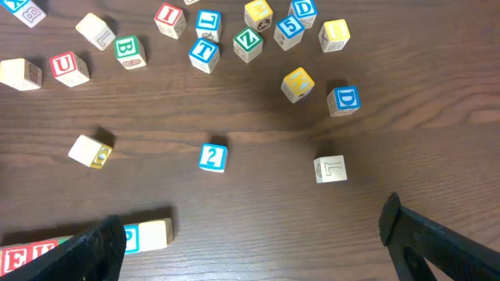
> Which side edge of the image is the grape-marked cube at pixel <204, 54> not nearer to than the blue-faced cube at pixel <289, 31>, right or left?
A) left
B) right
B
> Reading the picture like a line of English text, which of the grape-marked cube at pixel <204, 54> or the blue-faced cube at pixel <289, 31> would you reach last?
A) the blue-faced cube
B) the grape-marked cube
A
